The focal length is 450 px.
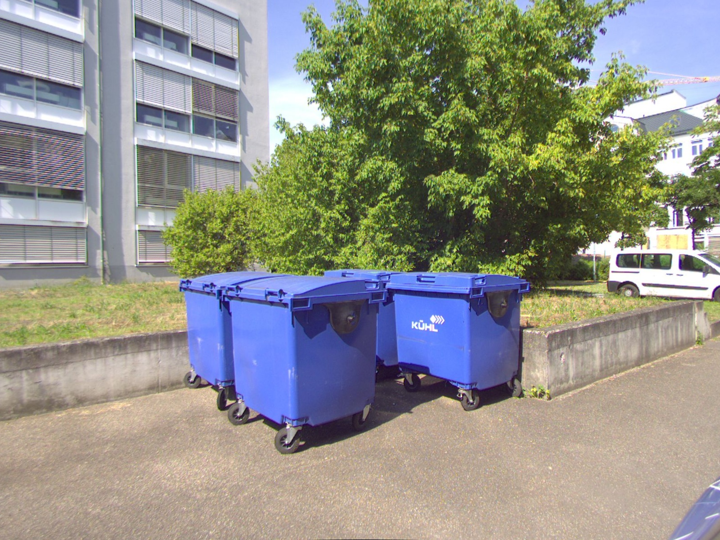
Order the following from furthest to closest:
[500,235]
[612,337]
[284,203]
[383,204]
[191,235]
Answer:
[191,235], [500,235], [284,203], [383,204], [612,337]

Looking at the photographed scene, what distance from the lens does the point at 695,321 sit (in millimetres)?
7971

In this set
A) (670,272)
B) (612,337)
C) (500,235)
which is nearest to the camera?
(612,337)

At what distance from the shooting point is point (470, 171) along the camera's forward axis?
8.57 m

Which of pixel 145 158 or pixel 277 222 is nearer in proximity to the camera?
pixel 277 222

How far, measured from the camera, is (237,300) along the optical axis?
161 inches

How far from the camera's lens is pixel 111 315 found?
704 cm

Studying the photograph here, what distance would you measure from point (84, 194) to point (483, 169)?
13.8 meters

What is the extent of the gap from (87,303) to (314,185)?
5.38 meters

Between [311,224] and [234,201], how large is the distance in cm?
544

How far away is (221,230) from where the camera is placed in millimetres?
14088

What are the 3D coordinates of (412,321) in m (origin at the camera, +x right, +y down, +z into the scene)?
(0.58, 0.55, 4.90)

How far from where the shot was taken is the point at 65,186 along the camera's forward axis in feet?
49.5

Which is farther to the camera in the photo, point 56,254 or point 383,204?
point 56,254

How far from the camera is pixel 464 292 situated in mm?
4299

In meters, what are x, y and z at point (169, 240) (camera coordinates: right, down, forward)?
(-6.14, -0.90, 14.49)

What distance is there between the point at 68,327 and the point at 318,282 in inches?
164

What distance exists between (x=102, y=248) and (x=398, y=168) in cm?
1252

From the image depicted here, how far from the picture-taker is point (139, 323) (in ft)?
20.4

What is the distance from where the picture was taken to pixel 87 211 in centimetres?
1566

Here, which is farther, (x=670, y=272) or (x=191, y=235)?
(x=670, y=272)

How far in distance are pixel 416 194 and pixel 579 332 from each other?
5.27 meters

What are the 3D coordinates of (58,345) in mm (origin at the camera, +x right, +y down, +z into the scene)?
(-3062, 737, 4580)
